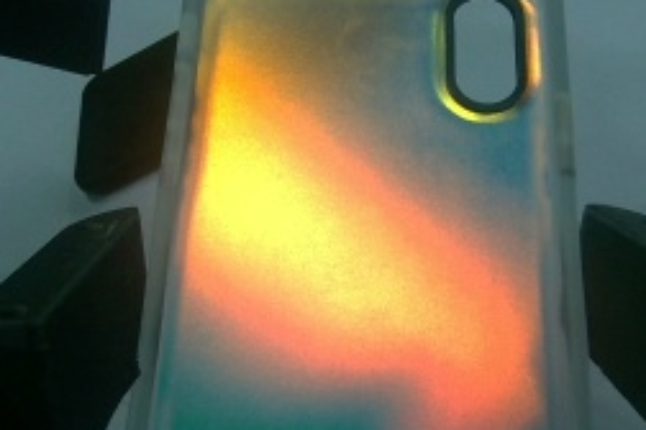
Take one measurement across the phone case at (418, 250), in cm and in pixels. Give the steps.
Physical span: about 6.6 cm
Edge pixels: (152, 250), (572, 250)
Apparent span = 572 - 152 = 420 px
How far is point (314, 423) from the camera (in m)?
0.078
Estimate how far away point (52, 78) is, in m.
0.330
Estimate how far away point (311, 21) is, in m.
0.099
